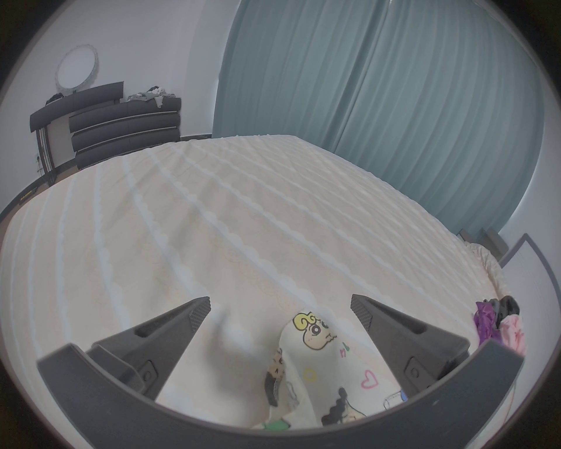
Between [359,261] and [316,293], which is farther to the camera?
[359,261]

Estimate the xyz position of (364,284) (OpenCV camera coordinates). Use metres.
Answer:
(0.123, 0.087, 0.193)

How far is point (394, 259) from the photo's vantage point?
25.6cm

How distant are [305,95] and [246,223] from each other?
135.8 cm

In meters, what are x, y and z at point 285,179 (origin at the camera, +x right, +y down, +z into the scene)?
(0.014, -0.112, 0.371)

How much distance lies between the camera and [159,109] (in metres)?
1.06

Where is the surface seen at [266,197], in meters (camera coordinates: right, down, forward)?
(-0.025, -0.052, 0.289)

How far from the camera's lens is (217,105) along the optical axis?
1500 millimetres

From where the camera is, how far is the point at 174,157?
324 millimetres

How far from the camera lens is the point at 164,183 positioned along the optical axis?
0.24 m

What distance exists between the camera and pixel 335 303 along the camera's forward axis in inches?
6.40

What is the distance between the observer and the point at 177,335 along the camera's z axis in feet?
0.18

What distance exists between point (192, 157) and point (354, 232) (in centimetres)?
43.0

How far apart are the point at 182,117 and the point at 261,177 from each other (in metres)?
1.84

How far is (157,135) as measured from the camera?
47.28 inches

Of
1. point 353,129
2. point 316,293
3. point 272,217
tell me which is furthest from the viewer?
point 353,129

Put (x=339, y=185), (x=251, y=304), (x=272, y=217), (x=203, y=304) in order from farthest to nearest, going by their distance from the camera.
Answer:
(x=339, y=185) → (x=272, y=217) → (x=251, y=304) → (x=203, y=304)

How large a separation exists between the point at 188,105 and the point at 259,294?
6.862 feet

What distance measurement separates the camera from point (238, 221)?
0.22 meters

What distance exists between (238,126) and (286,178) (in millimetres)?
1569

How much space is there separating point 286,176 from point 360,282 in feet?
1.01

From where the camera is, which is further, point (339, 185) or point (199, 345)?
point (339, 185)

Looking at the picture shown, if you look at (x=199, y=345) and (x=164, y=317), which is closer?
(x=164, y=317)
